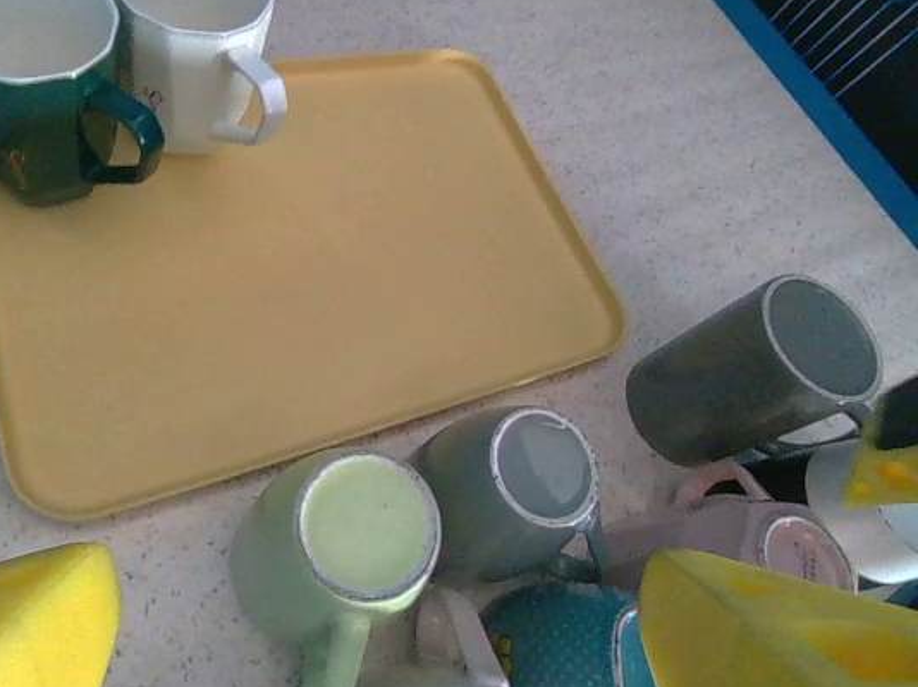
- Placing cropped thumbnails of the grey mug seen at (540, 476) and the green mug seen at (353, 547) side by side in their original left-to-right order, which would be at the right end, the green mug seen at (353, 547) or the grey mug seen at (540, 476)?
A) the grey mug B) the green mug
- A) the grey mug
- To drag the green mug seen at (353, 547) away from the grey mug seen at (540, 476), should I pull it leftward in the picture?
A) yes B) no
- A) yes
